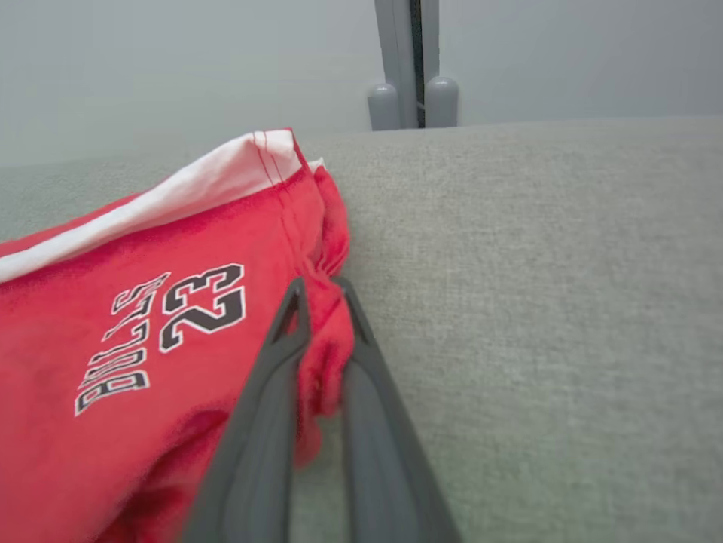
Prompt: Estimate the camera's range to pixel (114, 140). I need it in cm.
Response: 63.1

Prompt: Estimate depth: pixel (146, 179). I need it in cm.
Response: 23.7

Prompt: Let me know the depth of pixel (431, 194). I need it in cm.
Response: 17.7

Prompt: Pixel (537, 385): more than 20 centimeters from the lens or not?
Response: No

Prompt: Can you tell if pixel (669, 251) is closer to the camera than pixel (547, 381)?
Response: No

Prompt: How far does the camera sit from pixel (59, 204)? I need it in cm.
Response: 23.9

